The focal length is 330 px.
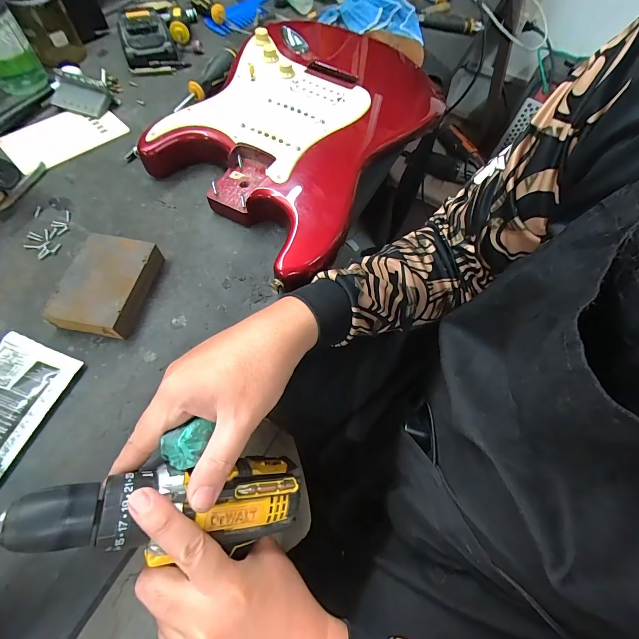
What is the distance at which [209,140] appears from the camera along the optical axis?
405mm

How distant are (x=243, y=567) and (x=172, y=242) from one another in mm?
320

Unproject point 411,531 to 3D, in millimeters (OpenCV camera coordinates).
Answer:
(105, 241, 375)

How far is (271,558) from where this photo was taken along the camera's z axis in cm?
26.5

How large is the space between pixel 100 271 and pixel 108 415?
0.456 feet

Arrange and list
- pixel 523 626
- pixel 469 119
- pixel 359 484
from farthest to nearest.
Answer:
pixel 469 119 → pixel 359 484 → pixel 523 626

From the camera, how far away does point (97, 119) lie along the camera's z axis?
46.1 cm

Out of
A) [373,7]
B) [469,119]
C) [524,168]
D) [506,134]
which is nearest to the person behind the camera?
[524,168]

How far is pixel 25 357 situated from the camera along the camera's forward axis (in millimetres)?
301

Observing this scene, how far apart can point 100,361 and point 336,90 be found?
428 millimetres

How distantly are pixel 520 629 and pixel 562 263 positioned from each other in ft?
1.162

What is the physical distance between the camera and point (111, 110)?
0.476 meters

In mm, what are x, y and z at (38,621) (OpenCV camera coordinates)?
(-197, 212, 231)

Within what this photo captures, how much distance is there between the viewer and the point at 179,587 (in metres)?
0.225

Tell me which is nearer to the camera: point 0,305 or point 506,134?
point 0,305

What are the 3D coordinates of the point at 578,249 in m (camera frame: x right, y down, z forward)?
(0.173, -0.047, 0.220)

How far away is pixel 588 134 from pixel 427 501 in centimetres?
35.4

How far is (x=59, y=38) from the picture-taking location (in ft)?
1.641

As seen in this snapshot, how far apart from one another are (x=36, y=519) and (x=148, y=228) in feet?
0.971

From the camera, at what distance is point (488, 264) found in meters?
0.325

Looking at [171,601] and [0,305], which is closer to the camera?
[171,601]

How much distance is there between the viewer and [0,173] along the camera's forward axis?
0.346 metres

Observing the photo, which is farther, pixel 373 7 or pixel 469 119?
pixel 469 119
